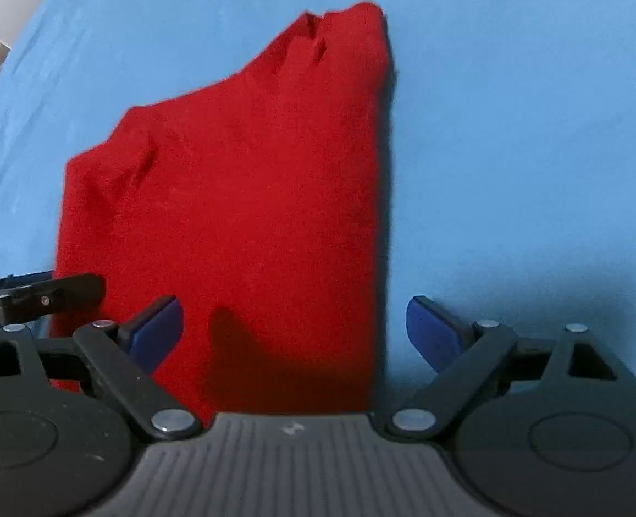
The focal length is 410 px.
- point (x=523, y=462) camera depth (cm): 5.0
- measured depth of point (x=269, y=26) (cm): 27.5
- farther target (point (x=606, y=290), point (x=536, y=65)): point (x=536, y=65)
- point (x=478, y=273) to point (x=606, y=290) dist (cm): 6.0
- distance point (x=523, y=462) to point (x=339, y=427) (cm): 3.0
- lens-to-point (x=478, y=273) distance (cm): 17.0
